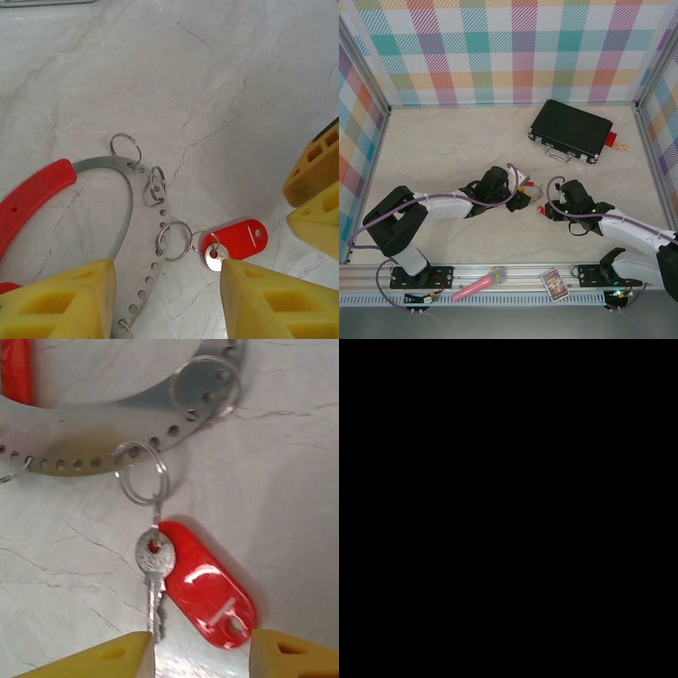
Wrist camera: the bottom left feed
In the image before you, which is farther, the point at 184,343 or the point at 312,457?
the point at 184,343

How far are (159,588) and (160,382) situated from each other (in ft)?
0.241

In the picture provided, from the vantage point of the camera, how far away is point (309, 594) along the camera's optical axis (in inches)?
4.62

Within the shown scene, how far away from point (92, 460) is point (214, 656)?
0.273 ft

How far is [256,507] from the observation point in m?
0.126

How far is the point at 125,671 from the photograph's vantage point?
73 mm

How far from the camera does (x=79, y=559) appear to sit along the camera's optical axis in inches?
6.26

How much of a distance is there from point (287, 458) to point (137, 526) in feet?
0.192

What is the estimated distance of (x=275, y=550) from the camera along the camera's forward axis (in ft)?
0.403

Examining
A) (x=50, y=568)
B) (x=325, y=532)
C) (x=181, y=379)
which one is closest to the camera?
(x=325, y=532)

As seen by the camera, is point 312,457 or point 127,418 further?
point 127,418

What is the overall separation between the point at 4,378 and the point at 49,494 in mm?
55

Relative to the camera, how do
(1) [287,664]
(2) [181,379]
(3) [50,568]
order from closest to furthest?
(1) [287,664], (2) [181,379], (3) [50,568]

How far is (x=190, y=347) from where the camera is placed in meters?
0.140

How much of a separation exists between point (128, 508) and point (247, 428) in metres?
0.052

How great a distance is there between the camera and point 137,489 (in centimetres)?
14.8

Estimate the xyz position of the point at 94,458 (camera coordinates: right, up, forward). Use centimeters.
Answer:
(-2.8, 1.9, 15.4)

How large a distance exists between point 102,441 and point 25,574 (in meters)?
0.066

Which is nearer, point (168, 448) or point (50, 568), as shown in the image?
point (168, 448)

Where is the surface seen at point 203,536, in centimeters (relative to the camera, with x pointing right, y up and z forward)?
(1.2, -0.9, 13.5)

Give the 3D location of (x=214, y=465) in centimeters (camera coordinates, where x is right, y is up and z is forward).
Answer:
(1.5, 1.5, 13.4)

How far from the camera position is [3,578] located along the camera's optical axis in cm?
17.8

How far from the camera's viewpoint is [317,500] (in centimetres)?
11.8
